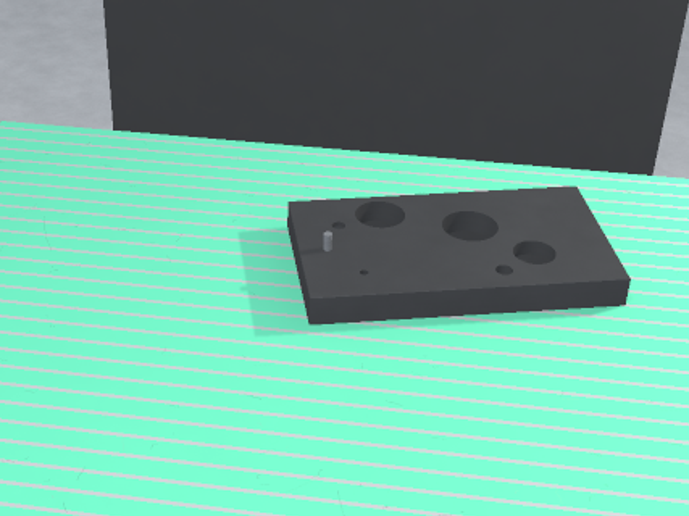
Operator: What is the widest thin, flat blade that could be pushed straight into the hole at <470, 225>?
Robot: approx. 40 mm
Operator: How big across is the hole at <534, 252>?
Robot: approx. 30 mm
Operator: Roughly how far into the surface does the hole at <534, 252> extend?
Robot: approx. 11 mm
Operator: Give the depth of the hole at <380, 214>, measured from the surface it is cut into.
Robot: approx. 17 mm
